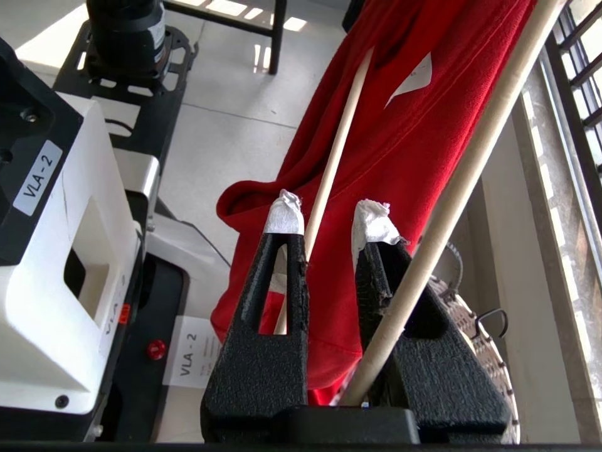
point (34, 198) camera range: 19.4 cm
proximity winner point (104, 58) vs point (24, 291): Point (24, 291)
point (498, 161) distance from viewpoint: 114.1 cm
lens-to-point (13, 316) distance: 18.6 cm
point (511, 129) vs point (2, 102) nearer: Point (2, 102)
direct distance point (2, 102)–point (34, 198): 5.6 cm
dist point (24, 291) to point (104, 58): 41.9 cm
d(point (498, 161), point (13, 316)): 120.1 cm
